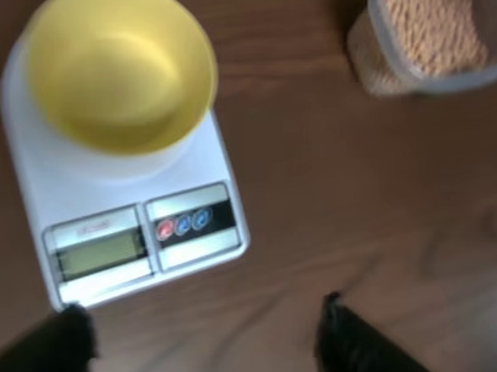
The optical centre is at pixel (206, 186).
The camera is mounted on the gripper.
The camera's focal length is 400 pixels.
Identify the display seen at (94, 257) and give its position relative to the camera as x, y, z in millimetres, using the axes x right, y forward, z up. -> [-81, 286, -51]
